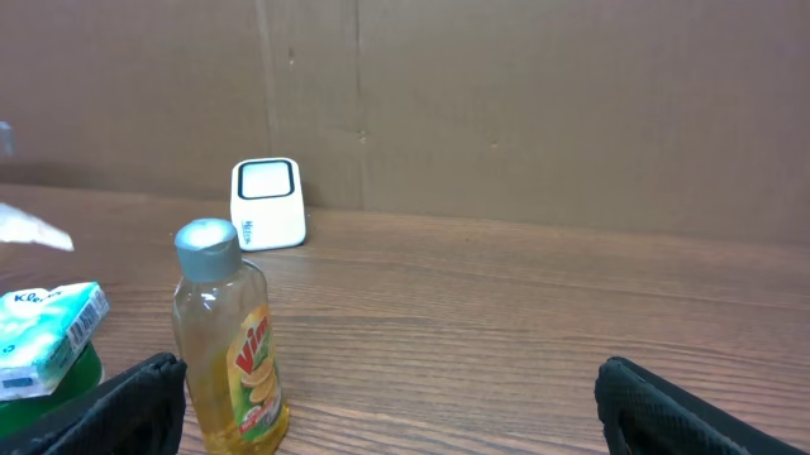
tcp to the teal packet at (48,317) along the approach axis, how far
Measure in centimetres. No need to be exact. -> 12 cm
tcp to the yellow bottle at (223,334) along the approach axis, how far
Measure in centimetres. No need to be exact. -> 11 cm
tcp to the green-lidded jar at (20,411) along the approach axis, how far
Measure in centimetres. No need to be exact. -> 8 cm
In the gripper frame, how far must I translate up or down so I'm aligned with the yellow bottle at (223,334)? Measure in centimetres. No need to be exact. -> 8 cm down
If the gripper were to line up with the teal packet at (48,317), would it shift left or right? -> left
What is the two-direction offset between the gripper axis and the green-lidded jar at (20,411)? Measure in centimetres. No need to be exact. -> 20 cm left, 11 cm down
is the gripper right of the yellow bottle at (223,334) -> yes
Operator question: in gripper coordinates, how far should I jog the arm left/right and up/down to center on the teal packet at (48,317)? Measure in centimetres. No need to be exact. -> 20 cm left, 7 cm down
